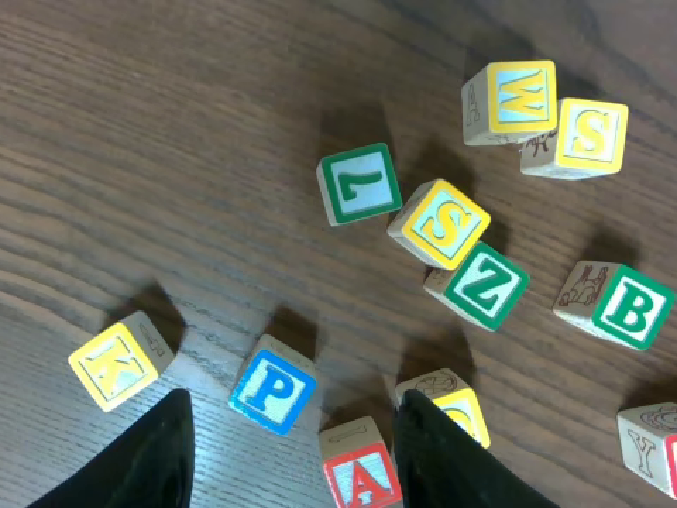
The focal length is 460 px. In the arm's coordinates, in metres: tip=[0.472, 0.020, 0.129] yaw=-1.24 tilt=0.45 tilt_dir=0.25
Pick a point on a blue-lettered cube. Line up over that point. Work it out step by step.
Blue-lettered cube: at (277, 376)
Spot straight below the gripper: (279, 318)
Offset right in the picture ≈ -0.001 m
Offset up in the picture ≈ -0.021 m
Picture right, in the arm's axes = (cos(yaw), sin(yaw)) = (cos(-1.24), sin(-1.24)) = (0.325, -0.946)
Picture up, in the arm's axes = (-sin(yaw), cos(yaw)) = (0.946, 0.325)
Move = offset right × picture right + offset up × picture up = -0.001 × (0.325, -0.946) + (-0.021) × (0.946, 0.325) = (-0.020, -0.006) m
Target = tip + move = (0.472, 0.020) + (-0.020, -0.006) = (0.452, 0.014) m
Distance to move = √((-0.020)² + (-0.006)²) = 0.021 m
Lined up before moving (within 0.02 m)? 0.021 ≥ 0.02, so no
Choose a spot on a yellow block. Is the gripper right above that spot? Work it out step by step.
Yellow block: at (110, 364)
Spot straight below the gripper: (279, 318)
Offset right in the picture ≈ -0.073 m
Offset up in the picture ≈ -0.016 m
Picture right, in the arm's axes = (cos(yaw), sin(yaw)) = (cos(-1.24), sin(-1.24)) = (0.325, -0.946)
Picture up, in the arm's axes = (-sin(yaw), cos(yaw)) = (0.946, 0.325)
Move = offset right × picture right + offset up × picture up = -0.073 × (0.325, -0.946) + (-0.016) × (0.946, 0.325) = (-0.039, 0.064) m
Target = tip + move = (0.472, 0.020) + (-0.039, 0.064) = (0.433, 0.084) m
Distance to move = √((-0.039)² + 0.064²) = 0.075 m
Lined up (within 0.02 m)? 0.075 ≥ 0.02, so no
